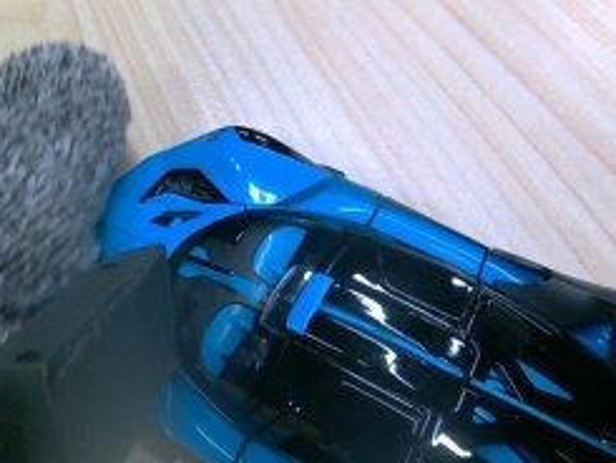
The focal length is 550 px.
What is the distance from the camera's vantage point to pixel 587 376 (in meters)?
0.079

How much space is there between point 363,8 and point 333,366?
12.4 centimetres

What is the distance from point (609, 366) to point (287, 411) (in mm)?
52

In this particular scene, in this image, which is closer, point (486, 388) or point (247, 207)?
point (486, 388)

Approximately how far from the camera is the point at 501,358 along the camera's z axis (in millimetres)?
89

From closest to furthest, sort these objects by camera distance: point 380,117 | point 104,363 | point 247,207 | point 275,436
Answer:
point 104,363
point 275,436
point 247,207
point 380,117

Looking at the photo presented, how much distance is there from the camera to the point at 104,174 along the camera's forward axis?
12.0cm

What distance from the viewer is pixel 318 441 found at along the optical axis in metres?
0.090

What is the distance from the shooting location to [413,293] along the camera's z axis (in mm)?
96

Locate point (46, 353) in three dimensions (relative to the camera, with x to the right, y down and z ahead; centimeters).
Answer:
(-2.9, 1.4, 6.2)

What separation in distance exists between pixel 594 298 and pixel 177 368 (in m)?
0.070

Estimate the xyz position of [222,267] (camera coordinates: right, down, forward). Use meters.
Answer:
(-0.016, 0.007, 0.103)

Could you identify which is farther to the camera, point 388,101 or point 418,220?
point 388,101

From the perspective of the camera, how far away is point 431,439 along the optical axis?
8.5 centimetres

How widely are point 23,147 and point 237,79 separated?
70 millimetres

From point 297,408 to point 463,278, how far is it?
3.8 centimetres

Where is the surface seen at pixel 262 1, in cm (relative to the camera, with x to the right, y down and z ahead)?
(-1.4, -7.3, 17.6)

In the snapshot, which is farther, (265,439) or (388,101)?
(388,101)

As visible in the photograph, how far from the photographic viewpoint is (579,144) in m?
0.146

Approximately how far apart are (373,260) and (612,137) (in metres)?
0.091

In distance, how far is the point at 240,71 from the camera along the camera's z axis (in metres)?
0.164

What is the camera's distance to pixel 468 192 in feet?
0.464

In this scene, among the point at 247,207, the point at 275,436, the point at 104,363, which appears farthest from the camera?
the point at 247,207
